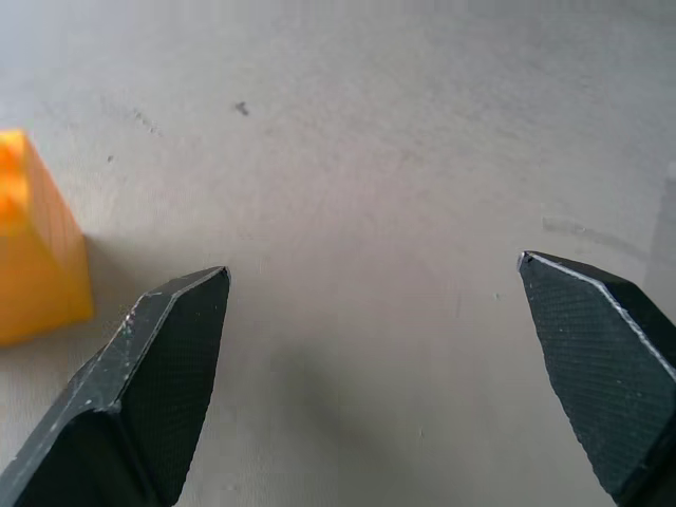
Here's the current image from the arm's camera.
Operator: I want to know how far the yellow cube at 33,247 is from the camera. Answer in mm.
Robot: 91mm
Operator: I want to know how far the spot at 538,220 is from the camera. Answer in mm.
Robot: 157mm
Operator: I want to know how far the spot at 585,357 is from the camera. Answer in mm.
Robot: 76mm
